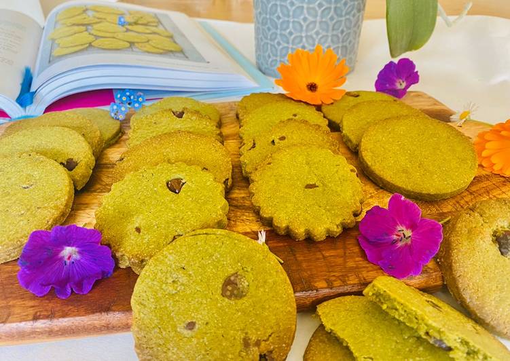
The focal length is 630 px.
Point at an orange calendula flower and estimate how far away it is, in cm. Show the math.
Location: (313, 76)
Edges: (280, 74), (345, 77)
Apparent size = √((345 - 280)² + (77 - 74)²) = 65 px
Actual size ≈ 4.3 cm
Distance = focal length × actual size / apparent size = 630 × 4.3 / 65 = 41.7 cm
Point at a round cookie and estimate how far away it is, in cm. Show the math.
Location: (214, 301)
Edges: (131, 302), (294, 300)
Apparent size = √((294 - 131)² + (302 - 300)²) = 163 px
Actual size ≈ 6.9 cm
Distance = focal length × actual size / apparent size = 630 × 6.9 / 163 = 26.7 cm
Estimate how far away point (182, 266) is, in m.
0.27
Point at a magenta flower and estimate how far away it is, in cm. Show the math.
Location: (64, 260)
Edges: (20, 268), (111, 253)
Apparent size = √((111 - 20)² + (268 - 253)²) = 92 px
Actual size ≈ 4.1 cm
Distance = focal length × actual size / apparent size = 630 × 4.1 / 92 = 28.1 cm
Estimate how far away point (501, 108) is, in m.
0.45
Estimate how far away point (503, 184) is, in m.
0.34
